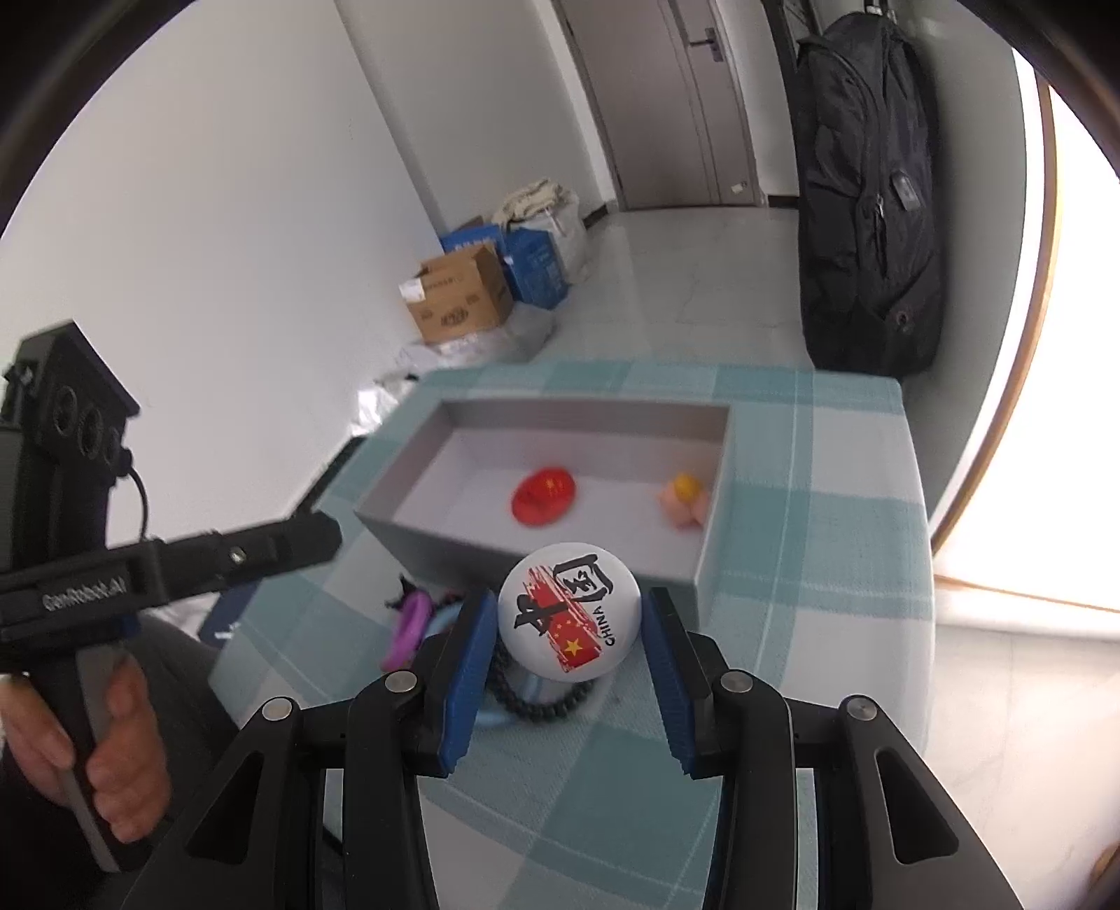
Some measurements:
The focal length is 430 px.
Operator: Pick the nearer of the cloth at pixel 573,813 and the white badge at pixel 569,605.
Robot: white badge
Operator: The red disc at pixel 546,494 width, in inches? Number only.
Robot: 1.7
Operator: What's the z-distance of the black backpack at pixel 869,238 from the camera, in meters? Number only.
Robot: 0.282
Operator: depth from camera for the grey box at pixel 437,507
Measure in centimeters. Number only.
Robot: 26.9
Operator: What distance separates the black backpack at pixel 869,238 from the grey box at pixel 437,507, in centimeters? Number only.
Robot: 44.0
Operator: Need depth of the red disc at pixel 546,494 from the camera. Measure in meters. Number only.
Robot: 0.259
